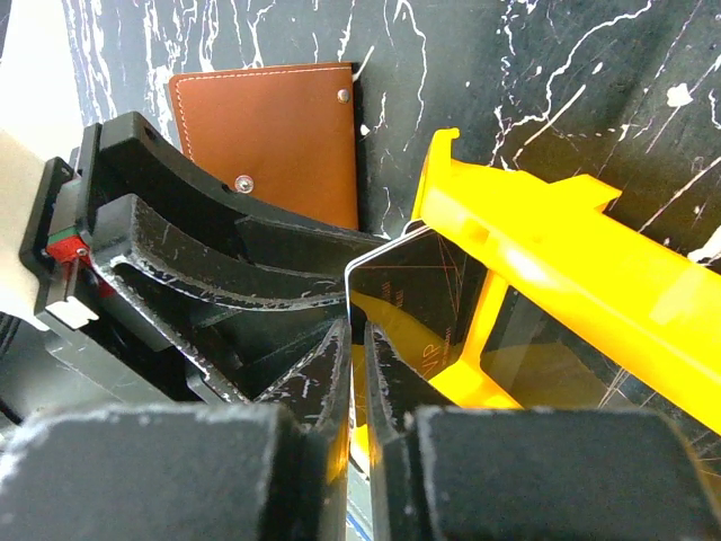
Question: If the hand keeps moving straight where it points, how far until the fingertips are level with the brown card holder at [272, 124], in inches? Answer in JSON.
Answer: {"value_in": 4.5}

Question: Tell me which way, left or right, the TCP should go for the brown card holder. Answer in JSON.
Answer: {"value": "left"}

